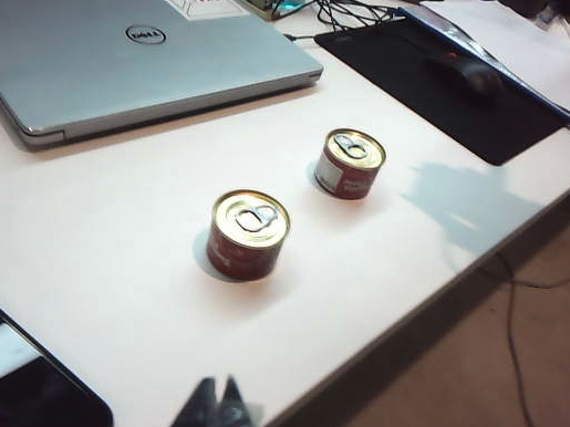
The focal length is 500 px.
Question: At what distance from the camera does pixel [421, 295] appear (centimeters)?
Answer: It's 38.2 centimeters away.

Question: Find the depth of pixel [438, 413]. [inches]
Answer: It's 44.6 inches away.

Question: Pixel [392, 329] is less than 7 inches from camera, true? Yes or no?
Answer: No.

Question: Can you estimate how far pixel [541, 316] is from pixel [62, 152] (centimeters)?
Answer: Just about 140.4 centimeters.

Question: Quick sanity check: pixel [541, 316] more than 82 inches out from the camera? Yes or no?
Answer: No.

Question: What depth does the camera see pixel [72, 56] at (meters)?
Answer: The camera is 0.451 meters from pixel [72, 56].

